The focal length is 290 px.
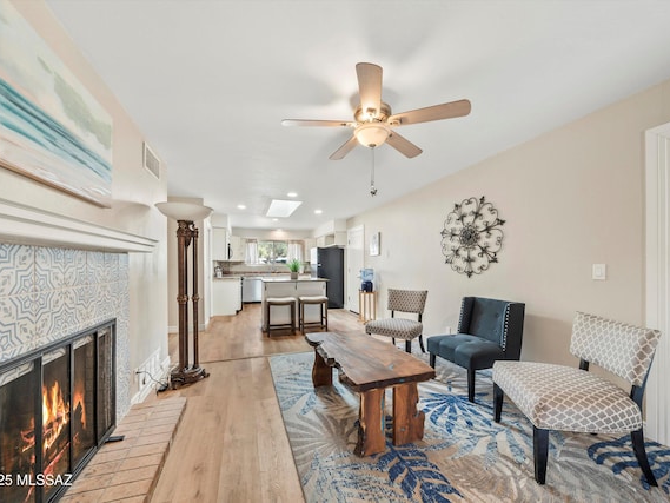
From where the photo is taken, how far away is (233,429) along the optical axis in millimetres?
2113

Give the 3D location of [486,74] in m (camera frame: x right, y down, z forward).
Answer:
(0.91, -1.05, 1.70)

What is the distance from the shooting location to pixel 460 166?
11.2 ft

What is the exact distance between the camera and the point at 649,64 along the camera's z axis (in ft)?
5.28

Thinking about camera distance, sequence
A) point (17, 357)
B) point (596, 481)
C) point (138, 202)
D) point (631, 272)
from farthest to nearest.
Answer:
point (138, 202) > point (631, 272) > point (596, 481) > point (17, 357)

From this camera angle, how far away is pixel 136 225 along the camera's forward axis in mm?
2344

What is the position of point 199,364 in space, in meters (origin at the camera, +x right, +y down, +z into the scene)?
(-1.53, 1.29, 3.39)

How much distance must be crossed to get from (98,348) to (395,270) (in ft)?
13.9

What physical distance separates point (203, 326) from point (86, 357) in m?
3.66

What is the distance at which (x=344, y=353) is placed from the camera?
2266 millimetres

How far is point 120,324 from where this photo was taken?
2.11m

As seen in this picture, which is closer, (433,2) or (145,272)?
(433,2)

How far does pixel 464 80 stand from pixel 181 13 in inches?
60.6

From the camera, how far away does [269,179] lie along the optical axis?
155 inches

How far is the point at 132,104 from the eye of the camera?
211 centimetres

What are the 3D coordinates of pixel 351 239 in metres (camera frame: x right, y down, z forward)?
(0.43, -0.29, 7.20)

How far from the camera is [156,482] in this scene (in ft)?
5.11

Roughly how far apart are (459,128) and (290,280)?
3.77 meters

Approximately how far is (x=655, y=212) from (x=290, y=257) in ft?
28.4

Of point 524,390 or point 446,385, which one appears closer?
point 524,390

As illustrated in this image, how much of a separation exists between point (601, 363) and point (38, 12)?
3.48 metres

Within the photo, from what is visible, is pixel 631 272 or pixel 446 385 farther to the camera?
pixel 446 385

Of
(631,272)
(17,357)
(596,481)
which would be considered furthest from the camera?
(631,272)
